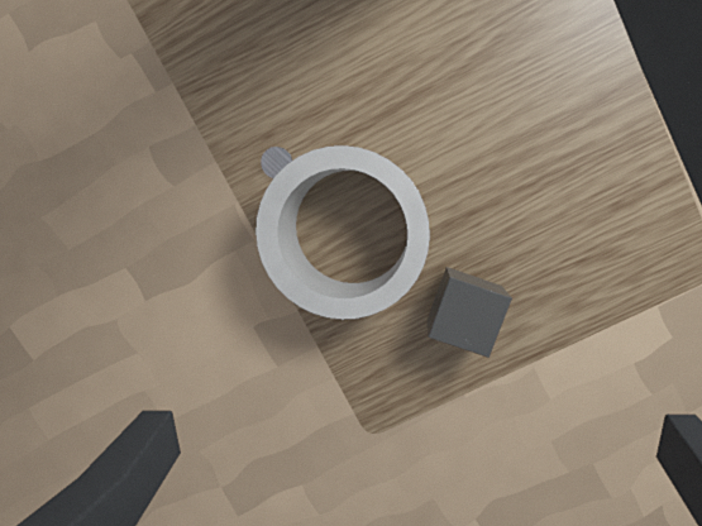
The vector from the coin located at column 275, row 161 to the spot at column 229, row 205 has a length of 4 centimeters.
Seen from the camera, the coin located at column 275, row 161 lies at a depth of 35 centimeters.
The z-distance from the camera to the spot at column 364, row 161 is 30 centimeters.
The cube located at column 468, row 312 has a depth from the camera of 31 centimeters.
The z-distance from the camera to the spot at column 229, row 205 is 36 centimeters.
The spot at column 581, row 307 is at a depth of 34 centimeters.
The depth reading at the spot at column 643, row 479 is 36 centimeters.
